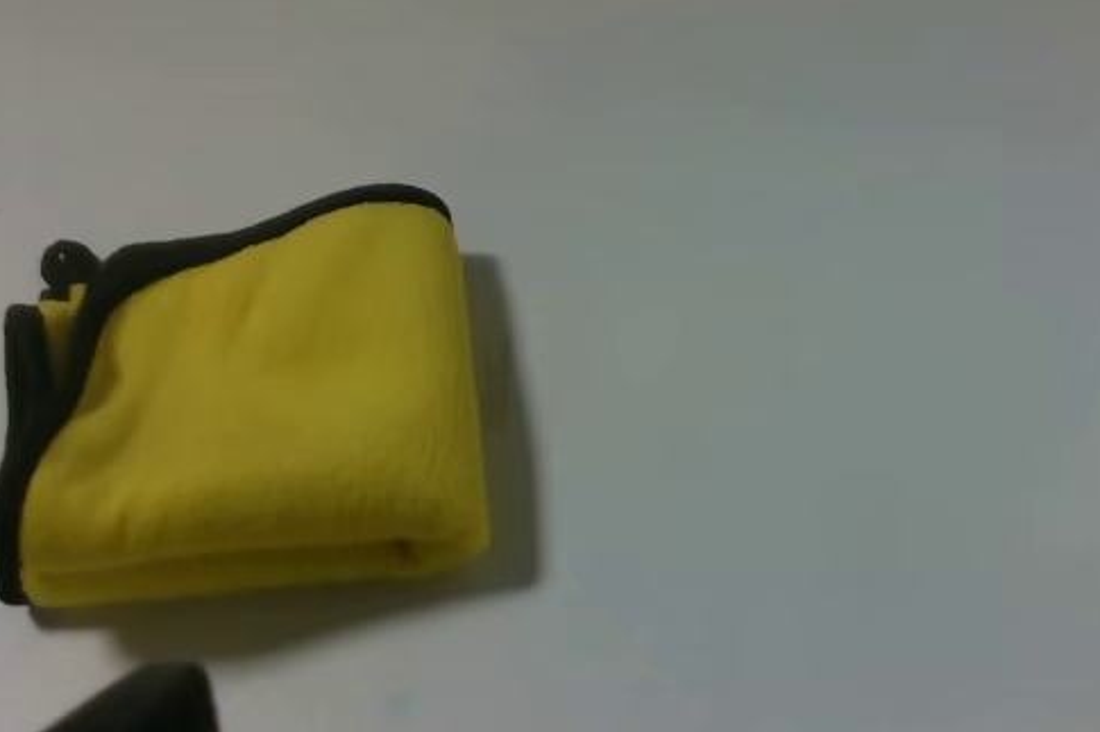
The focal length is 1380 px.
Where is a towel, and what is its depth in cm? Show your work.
Position in the image: (246, 413)
Endpoints: (9, 414), (472, 374)
Size in pixels = √((472 − 9)² + (414 − 374)²) = 465 px
True size ≈ 14.9 cm
Distance from the camera = focal length × true size ÷ size in pixels = 1380 × 14.9 ÷ 465 = 44.2 cm
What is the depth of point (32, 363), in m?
0.471
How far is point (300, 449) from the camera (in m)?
0.435
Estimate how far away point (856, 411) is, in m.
0.488
